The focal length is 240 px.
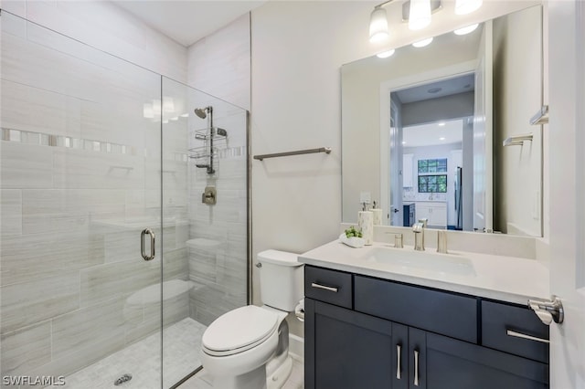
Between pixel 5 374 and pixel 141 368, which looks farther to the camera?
pixel 141 368

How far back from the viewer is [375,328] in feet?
3.29

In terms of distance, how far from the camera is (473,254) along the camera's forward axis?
1.22 metres

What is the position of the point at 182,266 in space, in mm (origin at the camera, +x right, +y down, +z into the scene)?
(-963, 627, 2137)

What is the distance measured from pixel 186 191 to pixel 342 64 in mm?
1571

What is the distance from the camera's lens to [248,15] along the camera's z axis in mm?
2105

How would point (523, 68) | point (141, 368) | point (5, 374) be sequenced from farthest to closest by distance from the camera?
point (141, 368) > point (5, 374) > point (523, 68)

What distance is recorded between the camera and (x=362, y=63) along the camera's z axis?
156 centimetres

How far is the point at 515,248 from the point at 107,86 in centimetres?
272

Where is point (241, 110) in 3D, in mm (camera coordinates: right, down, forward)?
(-435, -726, 2098)

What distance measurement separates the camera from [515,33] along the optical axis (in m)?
1.16

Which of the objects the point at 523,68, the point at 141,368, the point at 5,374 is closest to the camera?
the point at 523,68

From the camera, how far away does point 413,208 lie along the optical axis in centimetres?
144

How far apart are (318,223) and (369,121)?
757mm

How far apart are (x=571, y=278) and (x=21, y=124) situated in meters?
2.43

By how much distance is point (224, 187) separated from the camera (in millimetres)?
2131

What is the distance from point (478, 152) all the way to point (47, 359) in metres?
2.76

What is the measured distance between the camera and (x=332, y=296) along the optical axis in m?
1.12

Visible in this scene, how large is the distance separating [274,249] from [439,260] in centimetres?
113

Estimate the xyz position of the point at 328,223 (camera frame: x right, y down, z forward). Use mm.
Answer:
(251, 200, 1698)

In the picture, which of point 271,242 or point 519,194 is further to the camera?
point 271,242

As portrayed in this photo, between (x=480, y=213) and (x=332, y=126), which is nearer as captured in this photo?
(x=480, y=213)

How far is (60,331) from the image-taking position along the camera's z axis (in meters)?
1.56
